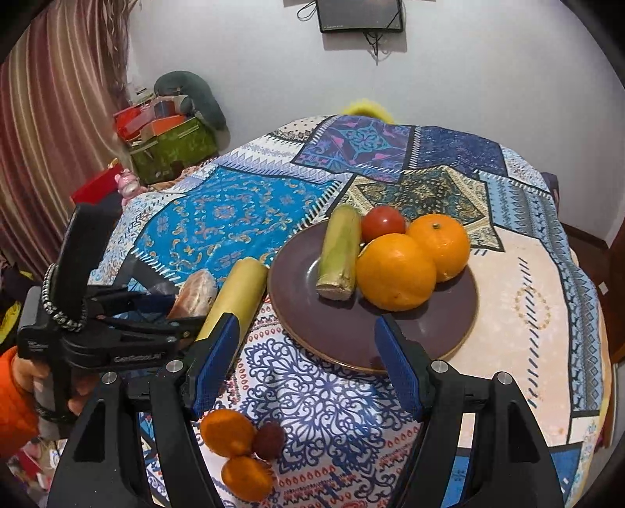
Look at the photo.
The distance between the lens and the dark cushion seen at x=195, y=93 is 109.4 centimetres.
The small pink toy seen at x=128, y=183 lies at roughly 69.4 centimetres from the camera.
The green box seen at x=171, y=148 is at a depth of 113.3 centimetres.
